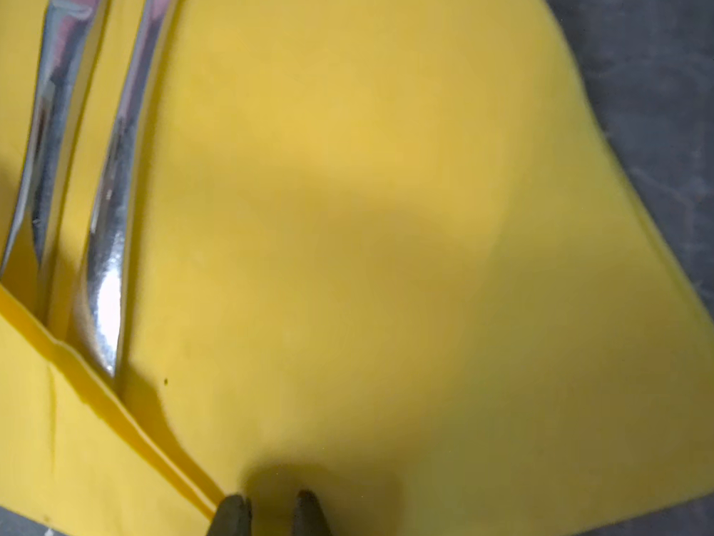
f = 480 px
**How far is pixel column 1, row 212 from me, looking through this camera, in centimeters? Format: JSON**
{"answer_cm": 9.7}

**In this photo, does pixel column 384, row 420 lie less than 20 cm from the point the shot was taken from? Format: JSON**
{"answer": true}

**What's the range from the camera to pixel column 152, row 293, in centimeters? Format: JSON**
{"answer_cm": 9.4}

